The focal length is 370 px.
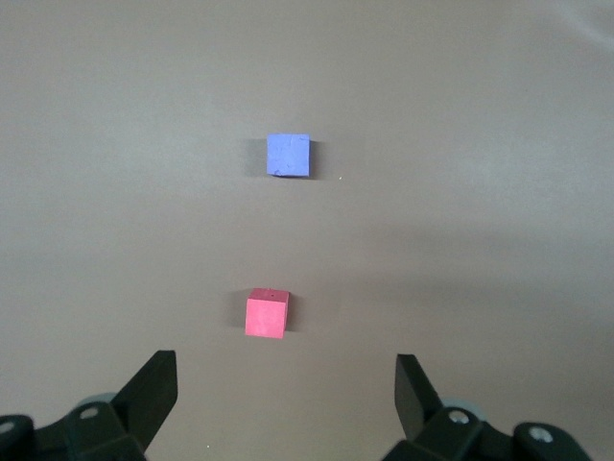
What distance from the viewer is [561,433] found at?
97 millimetres

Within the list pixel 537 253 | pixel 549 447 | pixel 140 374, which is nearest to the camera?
pixel 549 447

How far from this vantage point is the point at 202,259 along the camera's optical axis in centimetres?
62.1

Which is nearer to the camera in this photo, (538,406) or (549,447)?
(549,447)

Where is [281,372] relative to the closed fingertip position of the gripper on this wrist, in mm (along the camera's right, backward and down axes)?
(-39, -481, 177)

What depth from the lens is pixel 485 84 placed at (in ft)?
1.89

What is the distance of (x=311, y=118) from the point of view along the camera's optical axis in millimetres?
587

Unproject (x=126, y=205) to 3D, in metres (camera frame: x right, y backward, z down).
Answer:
(-0.303, -0.611, -0.049)

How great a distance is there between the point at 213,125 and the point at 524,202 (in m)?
0.52

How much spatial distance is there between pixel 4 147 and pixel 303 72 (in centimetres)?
50.1

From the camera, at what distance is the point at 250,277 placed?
62.4cm

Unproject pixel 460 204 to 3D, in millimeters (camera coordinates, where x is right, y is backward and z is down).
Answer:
(245, -601, -49)

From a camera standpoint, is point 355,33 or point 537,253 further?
point 537,253

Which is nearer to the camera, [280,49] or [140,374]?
[140,374]

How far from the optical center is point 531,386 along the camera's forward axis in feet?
2.10

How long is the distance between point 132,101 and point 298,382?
1.778ft

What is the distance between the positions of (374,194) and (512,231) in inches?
9.28

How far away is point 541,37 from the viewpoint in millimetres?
565

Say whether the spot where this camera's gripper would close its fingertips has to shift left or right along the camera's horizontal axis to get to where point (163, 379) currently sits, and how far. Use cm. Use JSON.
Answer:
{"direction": "left", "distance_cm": 4.4}

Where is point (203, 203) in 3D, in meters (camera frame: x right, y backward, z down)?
(-0.174, -0.608, -0.051)

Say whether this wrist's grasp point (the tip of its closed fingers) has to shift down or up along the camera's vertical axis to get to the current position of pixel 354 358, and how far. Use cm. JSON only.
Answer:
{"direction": "down", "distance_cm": 15.1}

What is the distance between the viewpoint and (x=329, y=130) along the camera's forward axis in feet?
1.93

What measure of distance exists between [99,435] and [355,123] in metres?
0.56

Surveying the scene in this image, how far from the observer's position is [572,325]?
0.62m

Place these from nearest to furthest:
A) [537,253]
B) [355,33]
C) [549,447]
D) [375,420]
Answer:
[549,447] → [355,33] → [537,253] → [375,420]

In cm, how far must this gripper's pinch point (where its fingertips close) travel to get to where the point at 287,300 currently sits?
42.9

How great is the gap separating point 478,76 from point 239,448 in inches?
29.43
